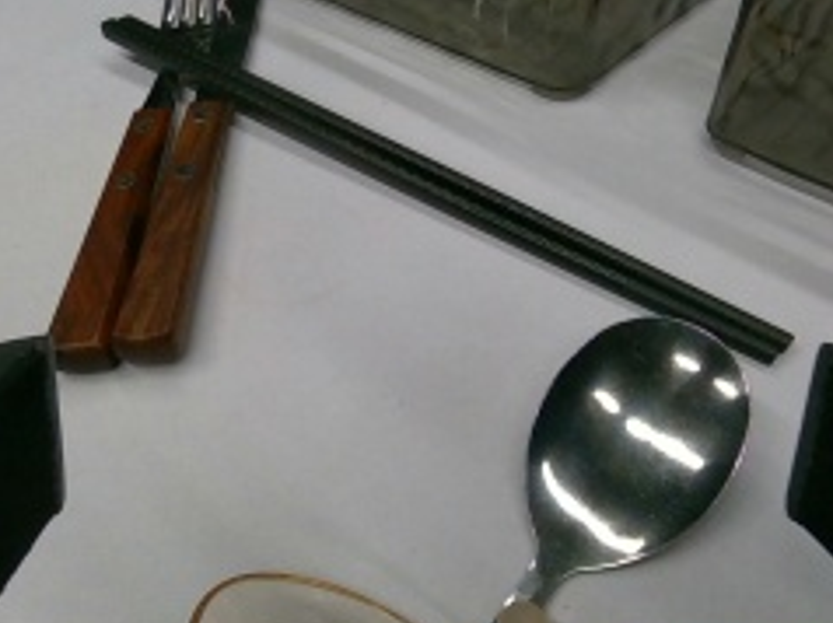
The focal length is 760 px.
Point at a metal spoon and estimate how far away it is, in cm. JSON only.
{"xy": [635, 442], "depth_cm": 14.1}
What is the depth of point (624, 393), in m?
0.145
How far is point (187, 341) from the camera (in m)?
0.186
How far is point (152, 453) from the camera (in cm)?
16.5
